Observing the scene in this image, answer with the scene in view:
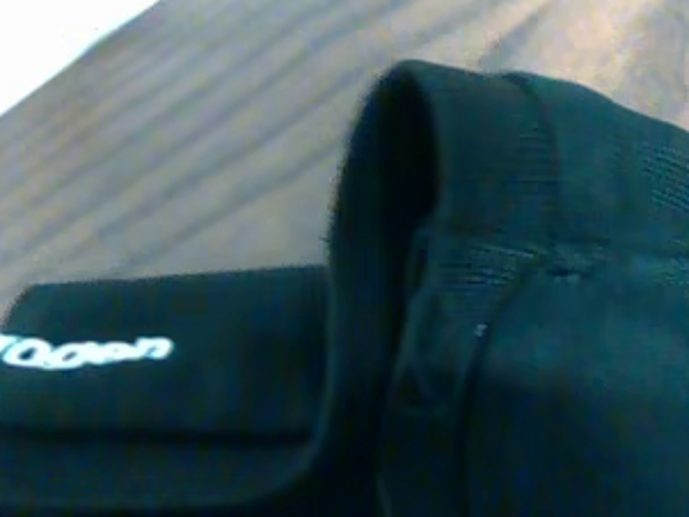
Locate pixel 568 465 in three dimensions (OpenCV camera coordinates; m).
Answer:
(0.033, 0.030, 0.104)

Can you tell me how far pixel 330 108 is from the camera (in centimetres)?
15.2

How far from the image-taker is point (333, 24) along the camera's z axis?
16.0cm

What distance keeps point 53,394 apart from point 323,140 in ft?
0.225

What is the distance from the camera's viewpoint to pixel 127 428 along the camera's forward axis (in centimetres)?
11.3

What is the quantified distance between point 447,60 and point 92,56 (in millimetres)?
82

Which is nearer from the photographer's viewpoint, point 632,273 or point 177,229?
point 632,273

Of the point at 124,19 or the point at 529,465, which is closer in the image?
the point at 529,465

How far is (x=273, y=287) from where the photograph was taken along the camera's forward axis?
0.122m

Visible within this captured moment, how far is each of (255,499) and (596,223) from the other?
6.2 centimetres

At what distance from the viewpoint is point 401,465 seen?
10.3cm

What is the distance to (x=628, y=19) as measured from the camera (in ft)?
0.465

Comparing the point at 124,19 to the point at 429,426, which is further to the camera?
the point at 124,19

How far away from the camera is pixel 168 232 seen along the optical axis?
15.1 centimetres

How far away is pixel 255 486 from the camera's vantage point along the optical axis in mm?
103

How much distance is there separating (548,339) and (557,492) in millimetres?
23

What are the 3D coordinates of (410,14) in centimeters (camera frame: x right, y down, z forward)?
(1.4, -5.0, 15.6)

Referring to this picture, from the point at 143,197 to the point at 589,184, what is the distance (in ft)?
0.302

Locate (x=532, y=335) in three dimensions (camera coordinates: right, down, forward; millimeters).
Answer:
(27, 11, 105)

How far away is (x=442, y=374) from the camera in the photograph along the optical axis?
0.339 feet

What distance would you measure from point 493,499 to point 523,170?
0.047 meters

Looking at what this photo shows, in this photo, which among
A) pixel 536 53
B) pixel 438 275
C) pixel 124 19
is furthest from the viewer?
pixel 124 19

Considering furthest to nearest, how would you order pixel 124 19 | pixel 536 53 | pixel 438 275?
1. pixel 124 19
2. pixel 536 53
3. pixel 438 275
